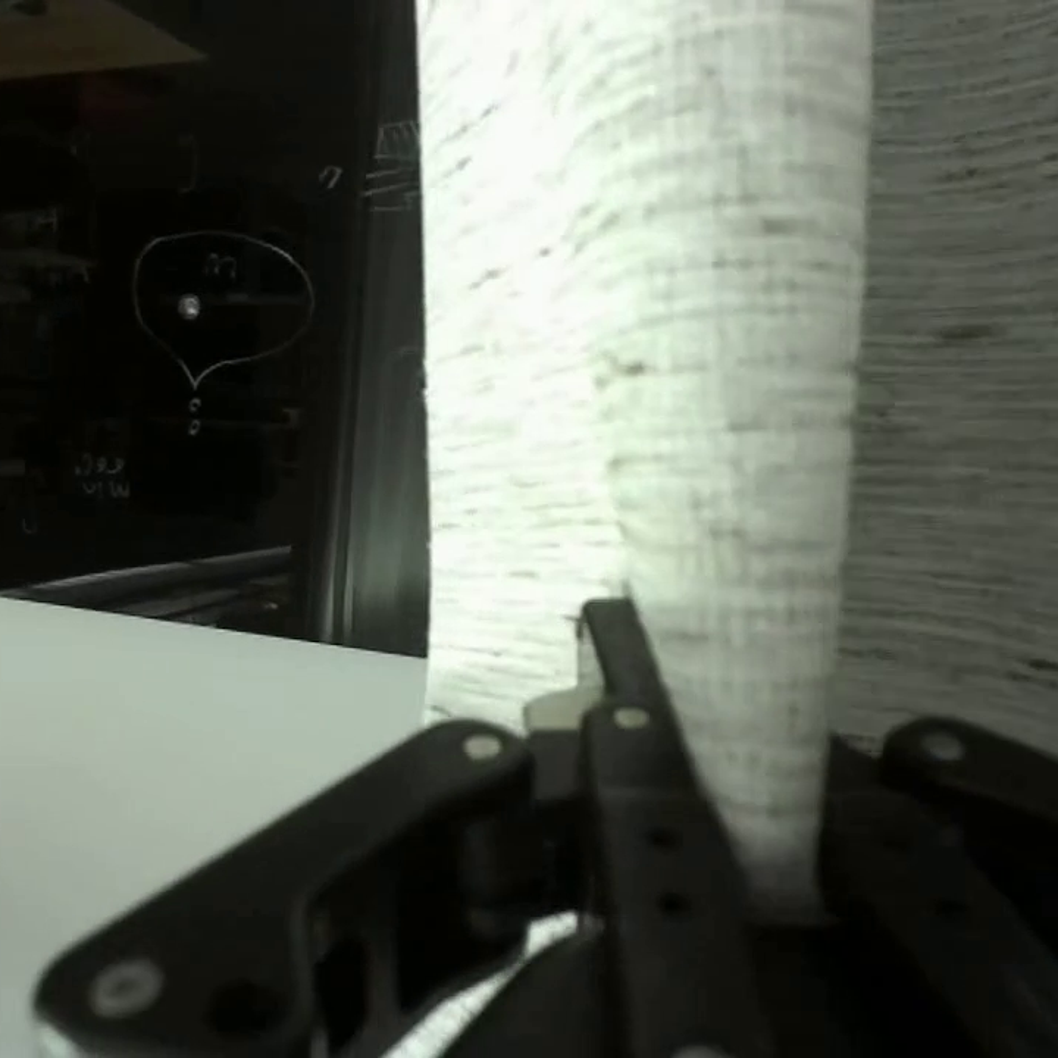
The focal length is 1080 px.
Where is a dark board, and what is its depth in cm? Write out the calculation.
Pixel: (146, 309)
Endpoints: (155, 66), (155, 616)
Size in the image = 616 − 66 = 550 px
True size ≈ 82.3 cm
Distance from the camera = focal length × true size / size in the image = 1080 × 82.3 / 550 = 161.6 cm
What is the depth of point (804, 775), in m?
0.11
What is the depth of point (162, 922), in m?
0.09
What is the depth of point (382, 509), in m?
1.54
